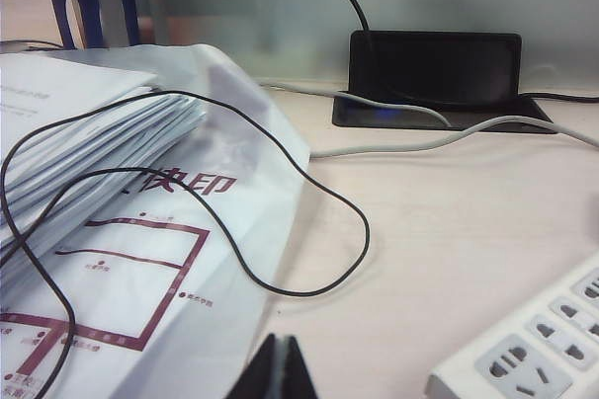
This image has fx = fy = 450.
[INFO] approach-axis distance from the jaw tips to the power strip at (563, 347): 4 in
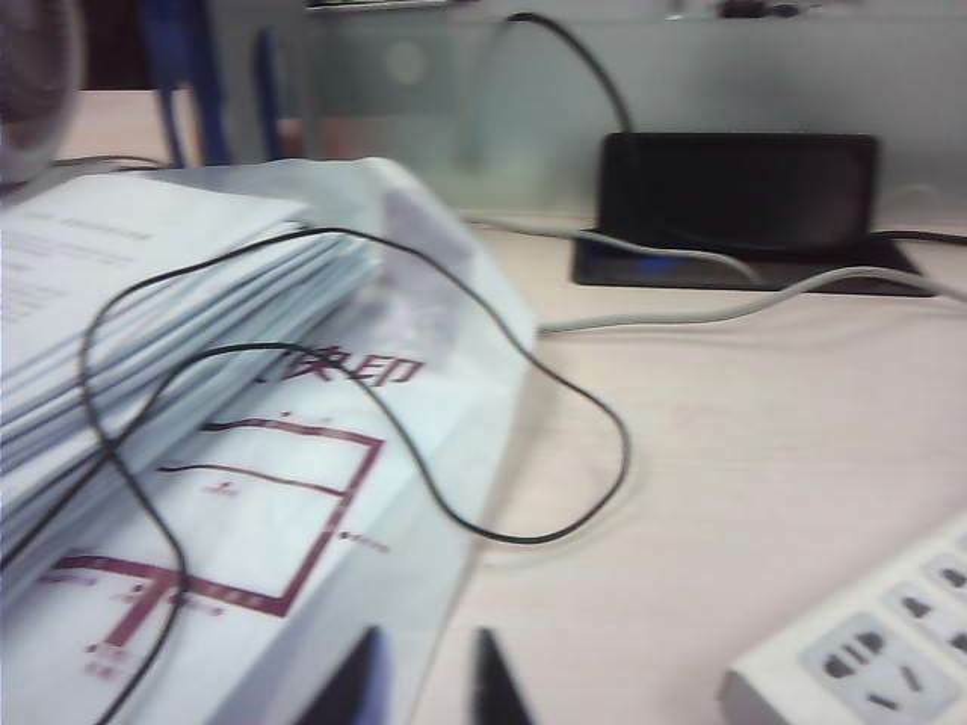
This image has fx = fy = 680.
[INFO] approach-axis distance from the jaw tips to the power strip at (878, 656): 3 in
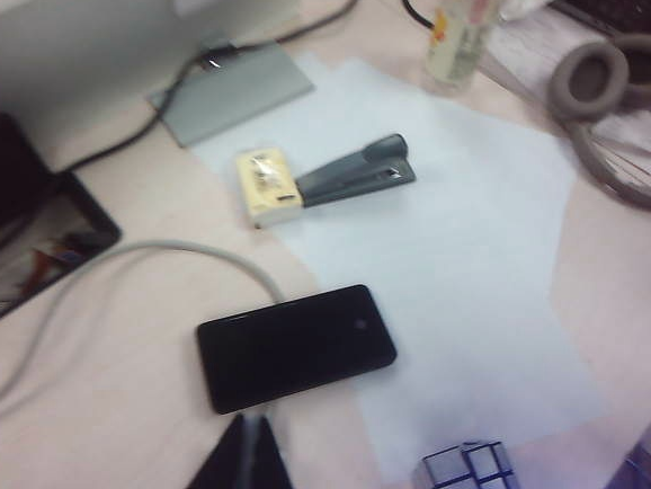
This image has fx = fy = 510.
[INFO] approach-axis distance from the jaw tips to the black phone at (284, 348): 11 in
